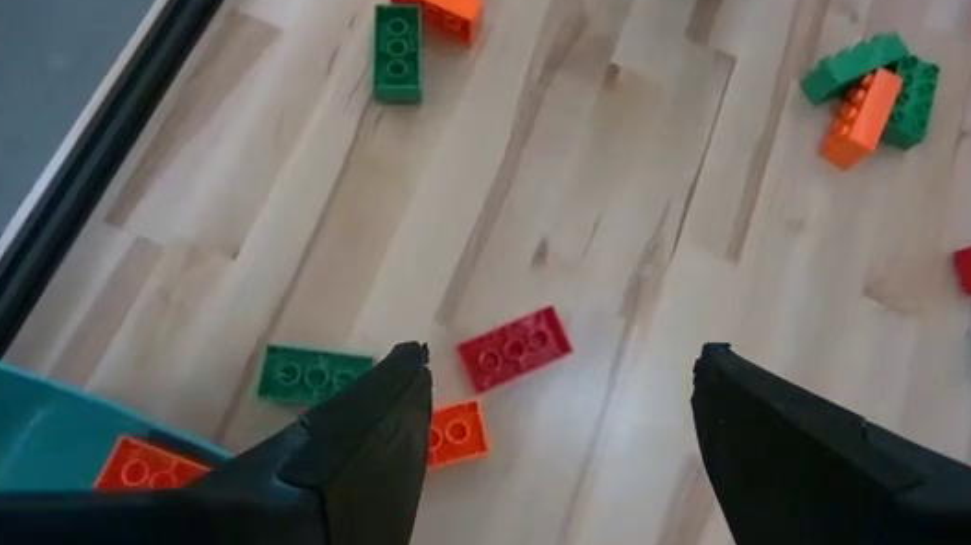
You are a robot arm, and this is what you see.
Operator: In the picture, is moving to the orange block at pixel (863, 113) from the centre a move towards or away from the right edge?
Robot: towards
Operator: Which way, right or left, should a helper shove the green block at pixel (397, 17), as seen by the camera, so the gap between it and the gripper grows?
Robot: left
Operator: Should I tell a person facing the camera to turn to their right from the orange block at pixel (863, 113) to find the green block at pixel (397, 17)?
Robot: yes
